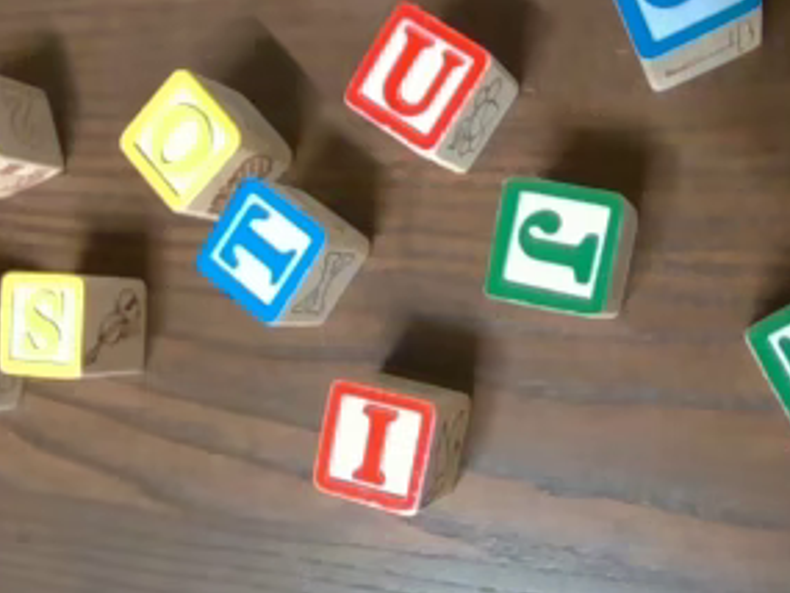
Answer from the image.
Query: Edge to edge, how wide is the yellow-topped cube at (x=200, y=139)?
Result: approx. 0.04 metres
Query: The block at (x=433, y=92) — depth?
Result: approx. 0.23 metres
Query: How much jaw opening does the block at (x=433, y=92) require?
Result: approx. 0.04 metres
